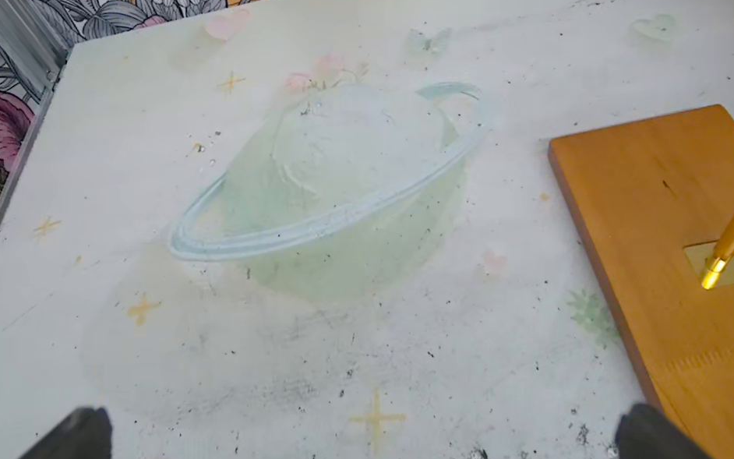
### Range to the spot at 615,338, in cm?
Roughly 32.0 cm.

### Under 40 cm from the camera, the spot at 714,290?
Yes

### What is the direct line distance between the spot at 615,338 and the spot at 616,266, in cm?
Estimated: 3.8 cm.

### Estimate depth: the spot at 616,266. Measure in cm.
Estimated at 31.8 cm.

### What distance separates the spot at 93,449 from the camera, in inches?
Roughly 3.7 in.

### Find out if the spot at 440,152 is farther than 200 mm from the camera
Yes

